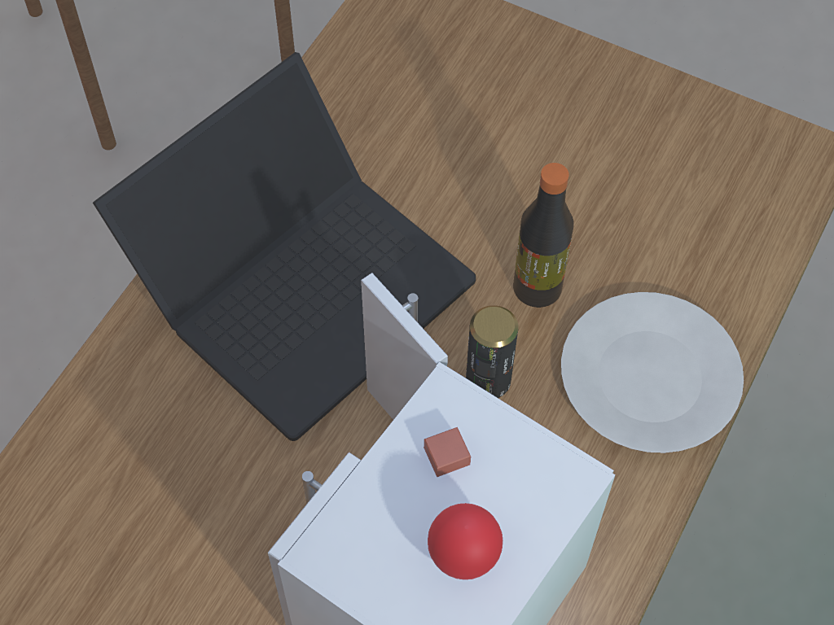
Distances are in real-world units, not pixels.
[request] Measure how far the spot at (717, 381) and the spot at (384, 421) are from each other.
[reply] 0.39 meters
[request] closer to camera: the plate @ (652, 372) or the ball @ (465, 541)?
[reply] The ball
[request] Can you estimate how far the ball @ (465, 541) is from the plate @ (652, 372)?
[reply] 0.51 meters
